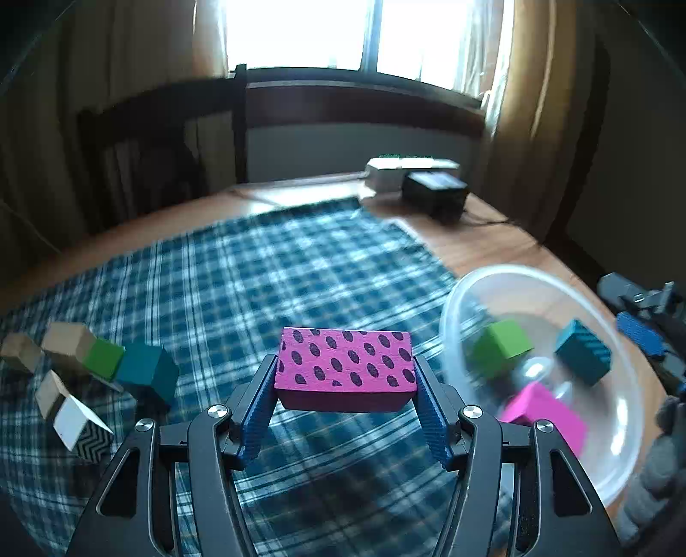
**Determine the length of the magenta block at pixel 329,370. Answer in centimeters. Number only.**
5.6

